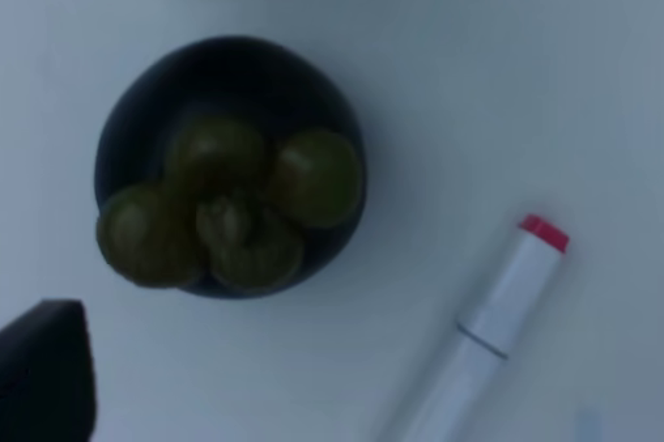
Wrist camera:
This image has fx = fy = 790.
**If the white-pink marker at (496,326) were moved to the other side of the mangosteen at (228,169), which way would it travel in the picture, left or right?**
left

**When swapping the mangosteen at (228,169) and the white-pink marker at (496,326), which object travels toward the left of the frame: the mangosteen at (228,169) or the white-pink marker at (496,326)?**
the white-pink marker

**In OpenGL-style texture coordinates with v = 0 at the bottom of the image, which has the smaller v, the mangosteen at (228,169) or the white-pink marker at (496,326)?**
the white-pink marker

